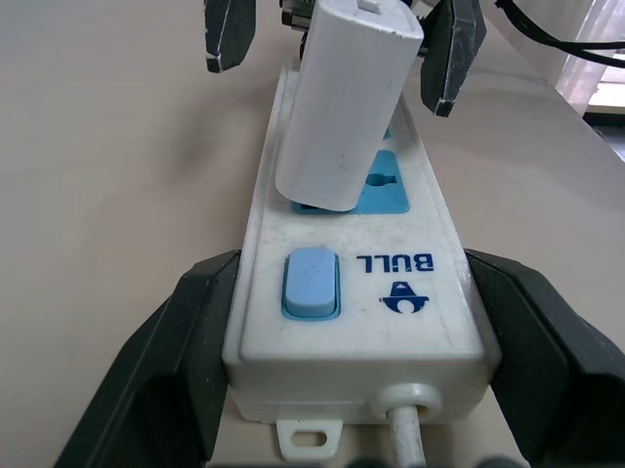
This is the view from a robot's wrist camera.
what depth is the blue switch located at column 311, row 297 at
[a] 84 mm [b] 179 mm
[a]
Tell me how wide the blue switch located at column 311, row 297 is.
12 mm
